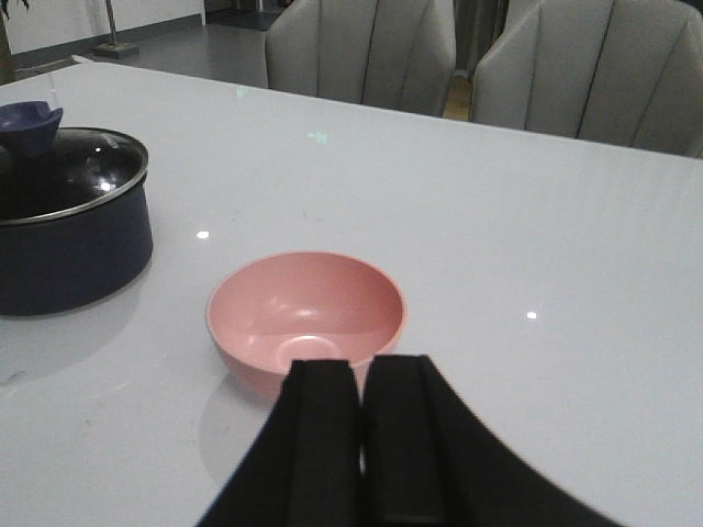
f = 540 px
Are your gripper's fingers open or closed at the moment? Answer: My gripper looks closed, with its two fingers together.
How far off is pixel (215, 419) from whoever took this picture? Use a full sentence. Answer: The depth of pixel (215, 419) is 35.5 cm.
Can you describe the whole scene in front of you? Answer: I see a glossy white table with a pink bowl just beyond my black gripper fingers. A dark pot with a lid is on the left, with a dark blue piece on top of it. Light grey padded chairs are along the far side of the table.
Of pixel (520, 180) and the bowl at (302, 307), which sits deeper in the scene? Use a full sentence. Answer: From the camera's viewpoint, the farther of pixel (520, 180) and the bowl at (302, 307) is pixel (520, 180).
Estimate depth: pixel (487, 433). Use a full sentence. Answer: The range from the camera to pixel (487, 433) is 8.6 cm.
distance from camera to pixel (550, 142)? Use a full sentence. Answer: The z-distance from the camera to pixel (550, 142) is 80.4 cm.
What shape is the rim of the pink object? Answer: Its rim is round.
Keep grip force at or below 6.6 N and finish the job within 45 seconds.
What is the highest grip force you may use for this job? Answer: The highest grip force I may use is 6.6 N.
